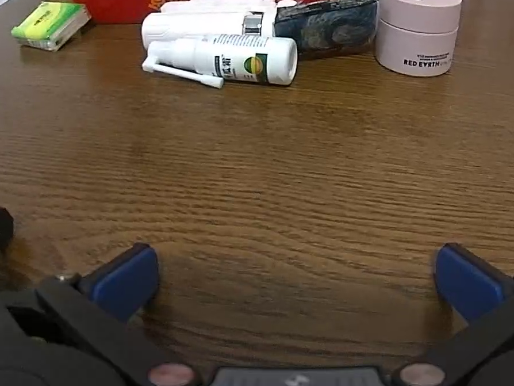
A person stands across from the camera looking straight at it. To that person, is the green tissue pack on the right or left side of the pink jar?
Right

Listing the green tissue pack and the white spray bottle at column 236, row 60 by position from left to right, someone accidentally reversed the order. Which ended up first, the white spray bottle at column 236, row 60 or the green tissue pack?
The white spray bottle

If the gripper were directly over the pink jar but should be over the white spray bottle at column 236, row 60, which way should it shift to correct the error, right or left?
Left

